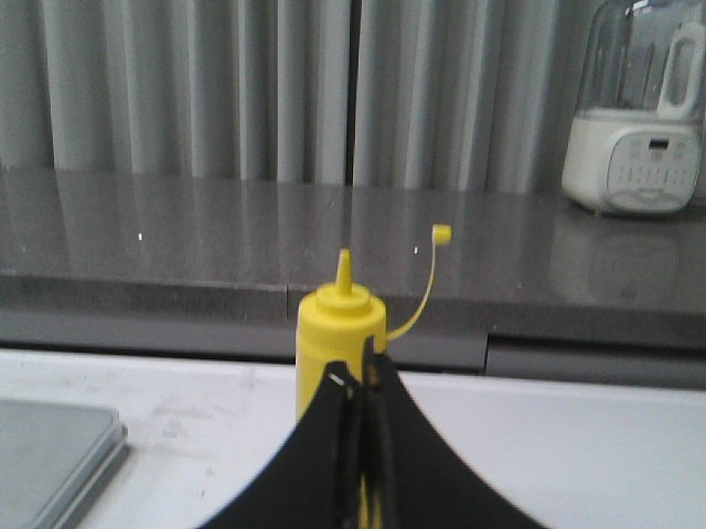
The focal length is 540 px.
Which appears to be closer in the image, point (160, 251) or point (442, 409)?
point (442, 409)

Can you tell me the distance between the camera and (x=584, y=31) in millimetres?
1111

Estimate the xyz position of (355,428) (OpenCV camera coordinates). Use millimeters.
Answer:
(1, 29, 88)

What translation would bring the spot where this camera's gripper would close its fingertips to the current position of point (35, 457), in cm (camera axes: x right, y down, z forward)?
(-23.8, 12.2, 29.3)

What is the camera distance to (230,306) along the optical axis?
60.6cm

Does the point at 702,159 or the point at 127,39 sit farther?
the point at 127,39

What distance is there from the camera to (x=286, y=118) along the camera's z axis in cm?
116.7

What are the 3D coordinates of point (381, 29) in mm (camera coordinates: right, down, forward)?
(64, -452, 1110)

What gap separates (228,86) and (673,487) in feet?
3.491

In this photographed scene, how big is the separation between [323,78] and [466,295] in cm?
71.0

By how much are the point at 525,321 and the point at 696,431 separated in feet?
0.612

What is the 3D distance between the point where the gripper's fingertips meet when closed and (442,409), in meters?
0.467

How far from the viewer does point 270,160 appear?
48.23 inches

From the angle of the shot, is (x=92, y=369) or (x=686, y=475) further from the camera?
(x=92, y=369)

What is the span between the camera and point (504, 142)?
1.194 meters

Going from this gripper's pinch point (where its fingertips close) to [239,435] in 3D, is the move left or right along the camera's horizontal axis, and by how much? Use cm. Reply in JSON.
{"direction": "left", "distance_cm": 10.4}

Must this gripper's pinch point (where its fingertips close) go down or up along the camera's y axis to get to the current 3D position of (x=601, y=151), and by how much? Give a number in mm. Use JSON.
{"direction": "up", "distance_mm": 203}

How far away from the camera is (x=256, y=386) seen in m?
0.584

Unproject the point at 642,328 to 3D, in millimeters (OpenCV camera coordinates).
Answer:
(311, 82, 582)

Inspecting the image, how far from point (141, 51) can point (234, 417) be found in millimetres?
908

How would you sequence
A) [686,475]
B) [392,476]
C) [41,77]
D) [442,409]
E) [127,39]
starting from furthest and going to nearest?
[41,77] → [127,39] → [442,409] → [686,475] → [392,476]

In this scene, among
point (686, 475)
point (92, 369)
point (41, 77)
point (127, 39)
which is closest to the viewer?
point (686, 475)

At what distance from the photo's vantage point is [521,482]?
1.495ft

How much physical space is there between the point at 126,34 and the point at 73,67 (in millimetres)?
144

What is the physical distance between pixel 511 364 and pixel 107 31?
42.05 inches

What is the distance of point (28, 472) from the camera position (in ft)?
1.298

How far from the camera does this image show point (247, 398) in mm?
560
